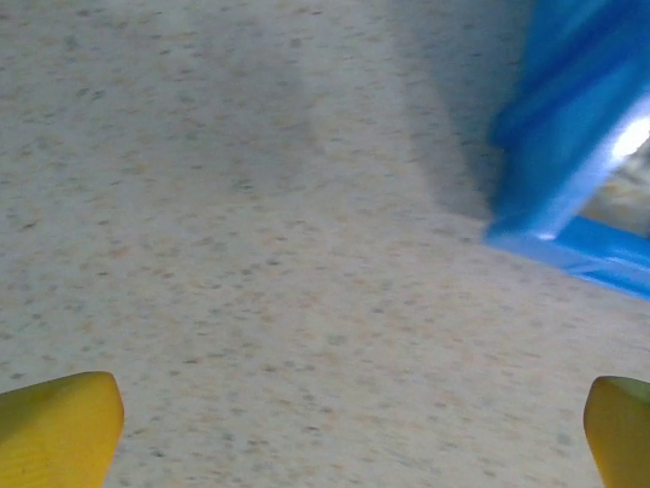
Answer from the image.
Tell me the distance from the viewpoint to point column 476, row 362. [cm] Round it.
22 cm

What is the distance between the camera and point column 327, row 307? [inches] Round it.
8 in

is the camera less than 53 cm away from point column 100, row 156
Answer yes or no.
yes

